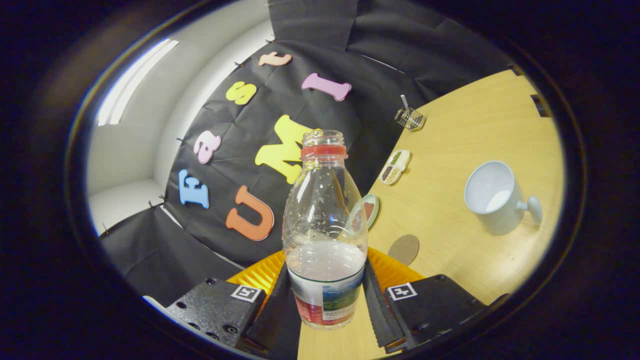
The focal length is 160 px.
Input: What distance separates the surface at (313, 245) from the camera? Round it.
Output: about 0.09 m
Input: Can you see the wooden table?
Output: yes
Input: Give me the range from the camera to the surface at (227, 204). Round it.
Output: about 0.89 m
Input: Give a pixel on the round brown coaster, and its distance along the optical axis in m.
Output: (404, 249), 0.32 m
